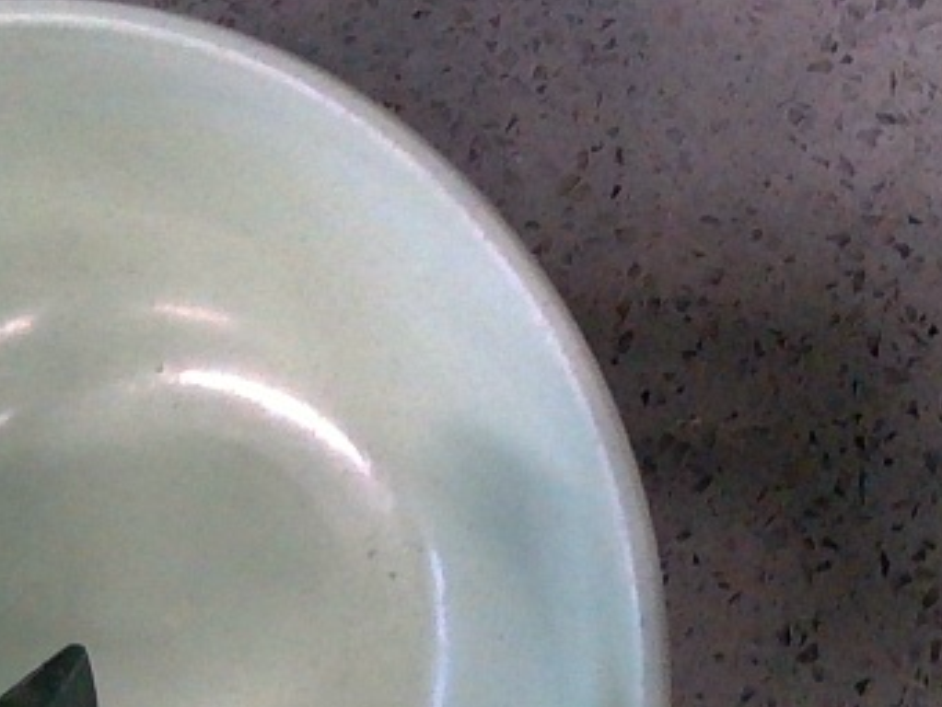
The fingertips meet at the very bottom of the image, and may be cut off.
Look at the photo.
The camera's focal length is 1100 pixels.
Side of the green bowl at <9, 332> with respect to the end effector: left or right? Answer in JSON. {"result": "left"}
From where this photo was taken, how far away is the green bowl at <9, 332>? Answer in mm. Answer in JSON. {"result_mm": 152}
